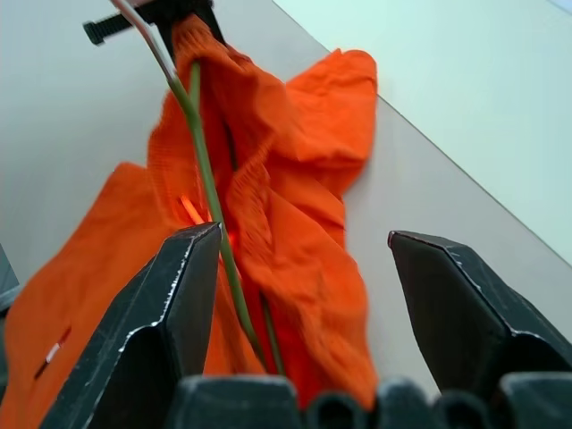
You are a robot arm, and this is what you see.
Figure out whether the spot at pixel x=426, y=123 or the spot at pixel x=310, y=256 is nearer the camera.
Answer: spot at pixel x=310, y=256
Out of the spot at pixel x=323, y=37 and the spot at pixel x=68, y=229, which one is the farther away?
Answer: spot at pixel x=323, y=37
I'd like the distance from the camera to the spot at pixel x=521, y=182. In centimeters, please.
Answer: 29.8
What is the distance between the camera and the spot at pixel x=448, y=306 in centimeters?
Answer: 7.2
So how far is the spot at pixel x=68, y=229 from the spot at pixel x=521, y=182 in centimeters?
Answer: 38.8
